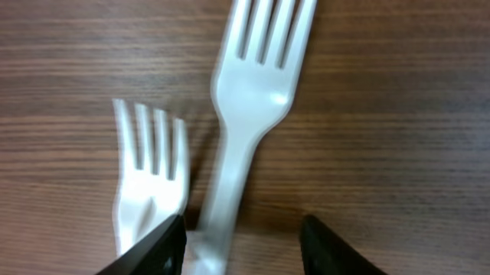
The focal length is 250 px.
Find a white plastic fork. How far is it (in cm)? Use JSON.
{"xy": [151, 195], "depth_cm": 10.1}
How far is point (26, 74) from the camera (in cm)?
9.8
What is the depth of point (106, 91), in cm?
9.7
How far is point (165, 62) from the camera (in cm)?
9.4
